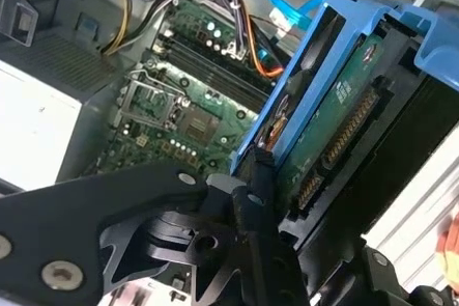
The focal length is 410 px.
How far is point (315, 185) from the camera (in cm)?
12.6
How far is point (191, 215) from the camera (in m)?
0.108
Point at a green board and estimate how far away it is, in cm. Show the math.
Pixel: (343, 95)
Edge pixels: (278, 196), (380, 38)
Span in the image = √((380 - 278)² + (196 - 38)²) = 188 px
Physical span ≈ 5.7 cm
Distance = focal length · physical span / span in the image = 410 · 5.7 / 188 = 12.4 cm
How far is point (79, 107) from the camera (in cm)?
35.1
